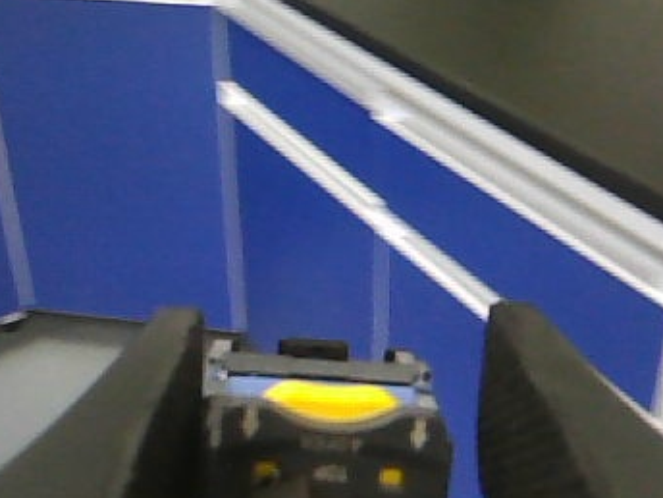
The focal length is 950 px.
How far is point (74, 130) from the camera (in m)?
1.451
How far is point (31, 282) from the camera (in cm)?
162.9
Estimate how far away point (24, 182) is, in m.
1.519
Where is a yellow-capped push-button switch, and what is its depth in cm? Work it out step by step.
Position in the image: (336, 402)
Endpoints: (266, 398), (397, 406)
Size in the image = √((397 − 266)² + (406 − 398)²) = 131 px
True size ≈ 1.3 cm
Distance = focal length × true size / size in the image = 950 × 1.3 / 131 = 9.4 cm
